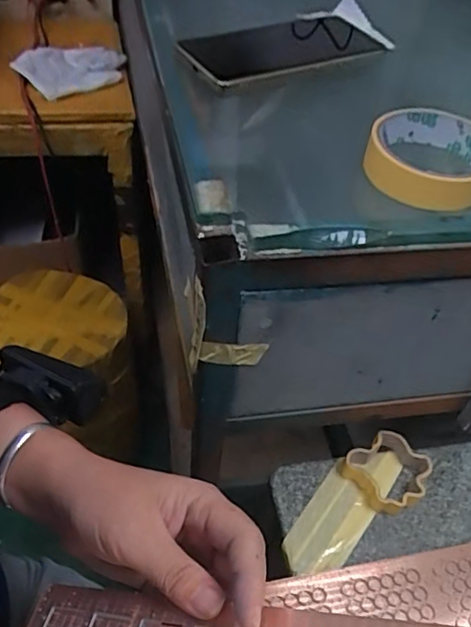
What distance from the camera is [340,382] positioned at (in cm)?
44.3

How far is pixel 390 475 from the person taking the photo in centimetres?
50.3

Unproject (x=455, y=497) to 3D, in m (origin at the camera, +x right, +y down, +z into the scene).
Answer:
(0.211, 0.178, 0.488)

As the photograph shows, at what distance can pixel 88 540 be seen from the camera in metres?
0.245

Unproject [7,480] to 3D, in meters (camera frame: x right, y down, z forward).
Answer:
(-0.128, 0.095, 0.290)

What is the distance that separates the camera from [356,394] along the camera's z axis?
456mm

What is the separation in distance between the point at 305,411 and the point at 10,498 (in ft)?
0.824

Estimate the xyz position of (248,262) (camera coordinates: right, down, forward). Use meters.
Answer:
(0.008, -0.024, 0.344)

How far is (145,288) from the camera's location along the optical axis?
102.2cm

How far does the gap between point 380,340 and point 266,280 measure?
4.67 inches

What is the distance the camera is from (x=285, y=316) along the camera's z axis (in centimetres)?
38.0

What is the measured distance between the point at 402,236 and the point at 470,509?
0.929ft

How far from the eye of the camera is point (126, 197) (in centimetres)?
90.2

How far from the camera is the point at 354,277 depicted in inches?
14.45

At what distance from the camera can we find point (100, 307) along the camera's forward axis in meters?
0.900

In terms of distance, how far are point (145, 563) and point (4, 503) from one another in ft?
0.382
